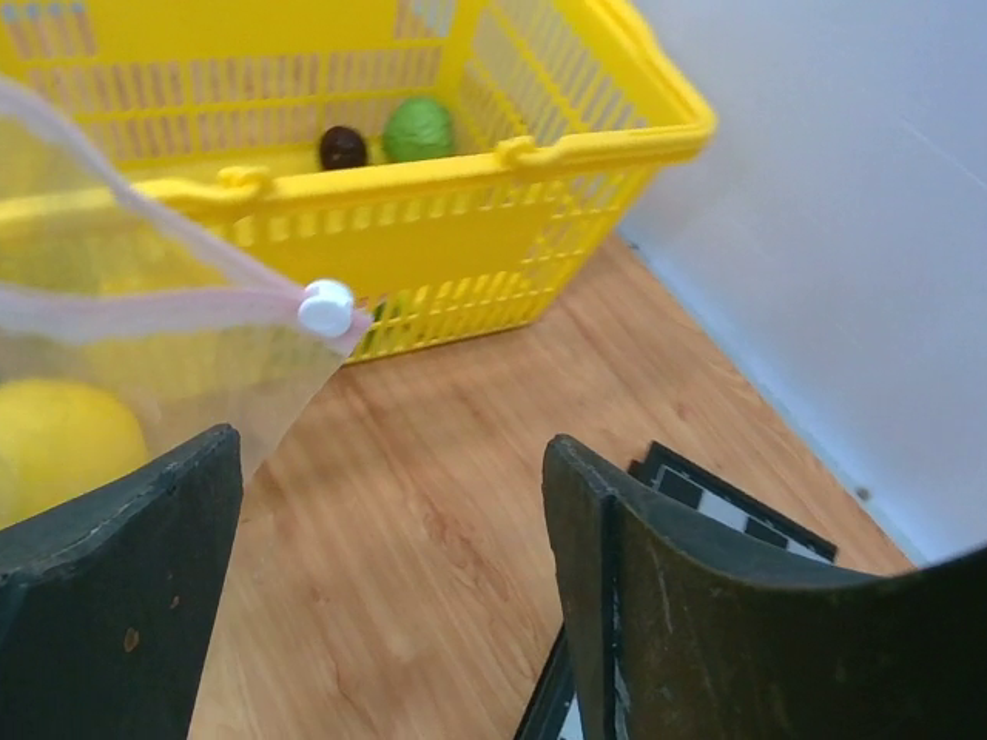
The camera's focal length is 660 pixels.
Along the line the hand is pointing, how far ahead of the fingertips does the chequerboard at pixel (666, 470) lie?
(A) 380 mm
(B) 182 mm
=> (B) 182 mm
Relative to the TCP, is the chequerboard off to the right?
(A) Yes
(B) No
=> (A) Yes
